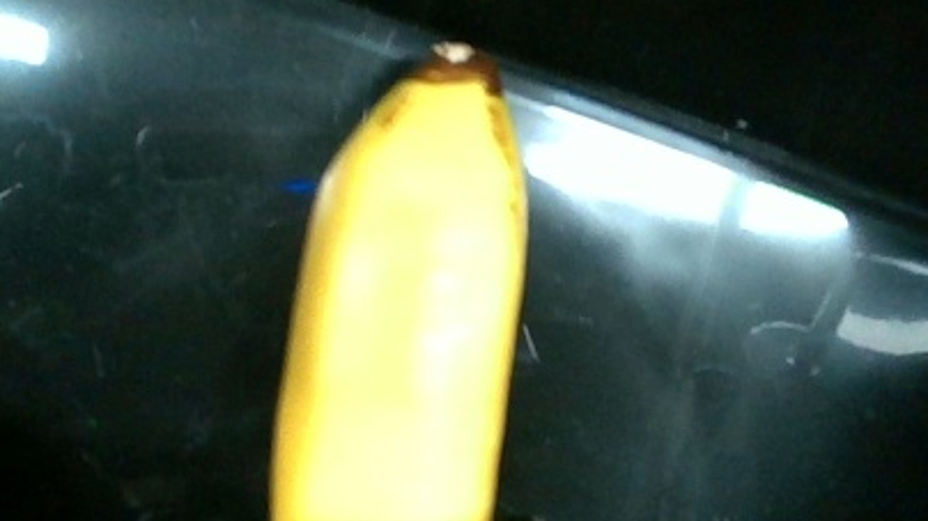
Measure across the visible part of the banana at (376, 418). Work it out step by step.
Real size ≈ 3.6 cm
Opposite edges: (276, 414), (503, 424)
Size in pixels = √((503 - 276)² + (424 - 414)²) = 227 px
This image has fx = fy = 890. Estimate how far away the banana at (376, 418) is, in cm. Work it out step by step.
Depth = focal length · real size / size in pixels = 890 · 3.6 / 227 = 14.1 cm
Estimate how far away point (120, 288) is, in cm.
16.8
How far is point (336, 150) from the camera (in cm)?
16.8
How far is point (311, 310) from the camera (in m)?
0.14
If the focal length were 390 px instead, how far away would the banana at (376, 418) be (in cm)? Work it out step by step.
Depth = focal length · real size / size in pixels = 390 · 3.6 / 227 = 6.2 cm
